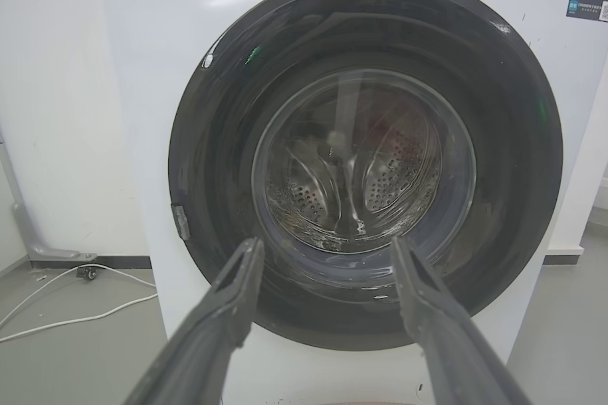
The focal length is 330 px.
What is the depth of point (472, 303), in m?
0.479
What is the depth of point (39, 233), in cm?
106.9
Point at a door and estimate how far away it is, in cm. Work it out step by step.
Location: (522, 170)
Opposite edges: (169, 174), (561, 174)
Span in pixels = 561 − 169 = 392 px
Physical span ≈ 48.5 cm
Depth = focal length × physical span / span in pixels = 330 × 48.5 / 392 = 40.8 cm
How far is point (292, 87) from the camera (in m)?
0.384
